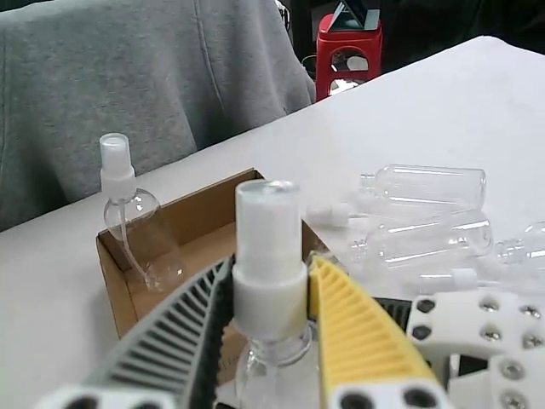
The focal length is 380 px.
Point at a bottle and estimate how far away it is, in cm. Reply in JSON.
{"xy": [133, 219], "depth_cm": 28.8}
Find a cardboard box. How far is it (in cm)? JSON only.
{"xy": [199, 217], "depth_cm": 36.4}
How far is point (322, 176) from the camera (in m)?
0.417
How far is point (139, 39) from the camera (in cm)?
41.2
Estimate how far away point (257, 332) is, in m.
0.121
